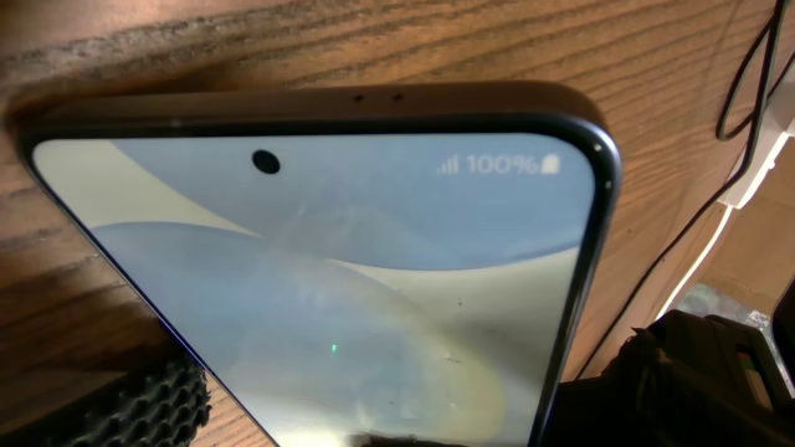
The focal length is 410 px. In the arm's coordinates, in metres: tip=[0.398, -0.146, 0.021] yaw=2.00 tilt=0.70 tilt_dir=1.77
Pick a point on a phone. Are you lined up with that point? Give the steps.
Phone: pixel (349, 231)
Spot straight below the gripper: (394, 366)
Offset right in the image ≈ -0.014 m
Offset up in the image ≈ 0.049 m
Image right, in the arm's axes = (cos(yaw), sin(yaw)) = (cos(2.00), sin(2.00)) = (-0.416, 0.909)
Image up, in the arm's axes = (-sin(yaw), cos(yaw)) = (-0.909, -0.416)
Move = offset right × image right + offset up × image up = -0.014 × (-0.416, 0.909) + 0.049 × (-0.909, -0.416) = (-0.039, -0.033) m
Target = tip + move = (0.398, -0.146) + (-0.039, -0.033) = (0.359, -0.179) m
Distance to move = √((-0.039)² + (-0.033)²) = 0.051 m
Lined up (within 0.02 m)? 0.051 ≥ 0.02, so no
